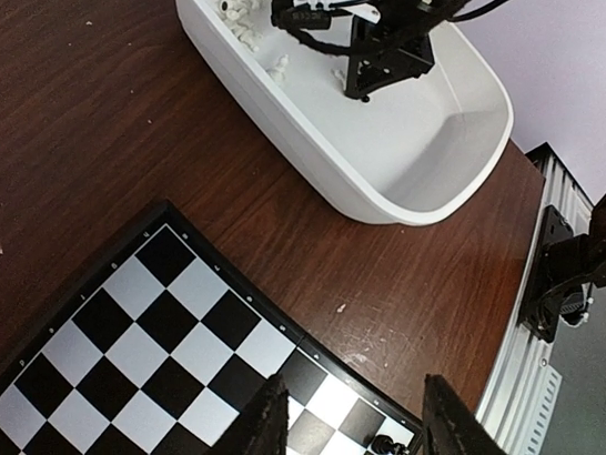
(1) Please estimate how far the white tub at pixel (x=405, y=155) lies ahead of the gripper tips along its pointing axis.
(1) 23.8 inches (2) 12.4 inches (3) 45.6 inches (4) 6.5 inches
Solution: 2
(2) Does the white tub at pixel (x=405, y=155) lie on the left-hand or right-hand side of the gripper?
(1) right (2) left
Solution: 1
